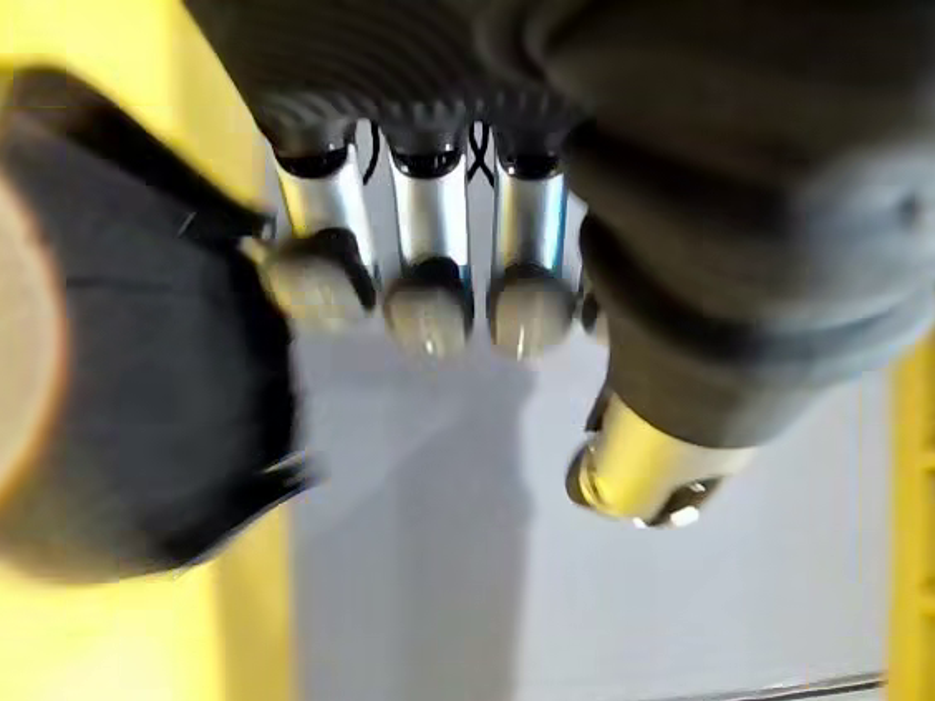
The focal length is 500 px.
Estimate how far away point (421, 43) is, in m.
0.06
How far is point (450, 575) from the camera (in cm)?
76.8
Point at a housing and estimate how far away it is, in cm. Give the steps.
Position in the image: (143, 381)
Endpoints: (136, 121), (136, 575)
Apparent size = 575 − 121 = 454 px
Physical size ≈ 19.5 cm
Distance = focal length × physical size / apparent size = 500 × 19.5 / 454 = 21.5 cm
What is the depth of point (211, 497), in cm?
24.9
